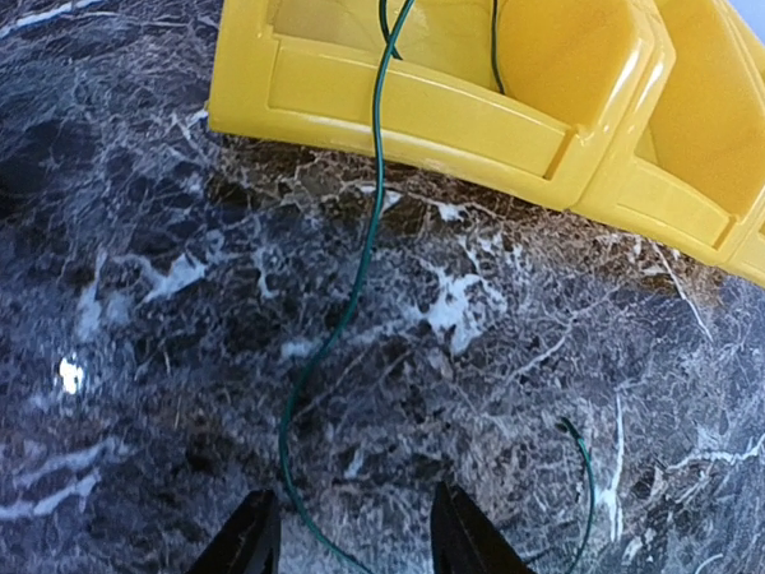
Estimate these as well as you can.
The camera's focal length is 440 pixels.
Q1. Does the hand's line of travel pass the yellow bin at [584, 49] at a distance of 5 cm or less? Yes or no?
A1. No.

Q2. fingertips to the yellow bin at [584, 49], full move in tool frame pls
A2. Right by 7.8 cm, then up by 10.9 cm, then forward by 7.8 cm.

